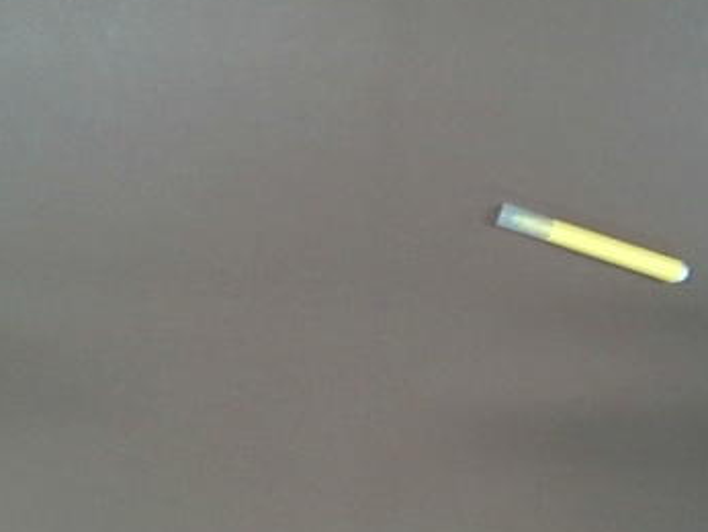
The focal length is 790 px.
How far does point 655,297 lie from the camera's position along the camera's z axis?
0.546m

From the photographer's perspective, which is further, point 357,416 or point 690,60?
point 357,416

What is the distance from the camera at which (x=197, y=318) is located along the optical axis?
56.8cm

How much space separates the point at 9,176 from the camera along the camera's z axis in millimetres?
557

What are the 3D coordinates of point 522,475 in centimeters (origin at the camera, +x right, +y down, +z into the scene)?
(12.5, 15.5, 57.6)

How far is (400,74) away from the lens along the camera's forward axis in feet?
1.737

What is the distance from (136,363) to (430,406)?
8.55 inches

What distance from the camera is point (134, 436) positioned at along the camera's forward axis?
587 millimetres

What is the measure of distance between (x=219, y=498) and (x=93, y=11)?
1.170ft

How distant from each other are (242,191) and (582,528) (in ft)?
1.156

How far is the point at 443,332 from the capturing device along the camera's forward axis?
1.835ft

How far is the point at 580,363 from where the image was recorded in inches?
21.96

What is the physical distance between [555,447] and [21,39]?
1.532 ft

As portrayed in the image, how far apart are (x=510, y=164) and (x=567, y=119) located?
0.047 metres

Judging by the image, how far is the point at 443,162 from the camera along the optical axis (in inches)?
21.18

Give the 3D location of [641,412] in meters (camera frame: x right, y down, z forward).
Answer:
(0.207, 0.105, 0.562)

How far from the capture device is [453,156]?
21.13 inches

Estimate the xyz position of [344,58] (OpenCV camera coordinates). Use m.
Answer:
(-0.006, -0.136, 0.529)

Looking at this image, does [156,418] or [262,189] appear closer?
[262,189]

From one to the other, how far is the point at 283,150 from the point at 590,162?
20.6cm

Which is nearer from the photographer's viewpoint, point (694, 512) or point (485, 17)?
point (485, 17)
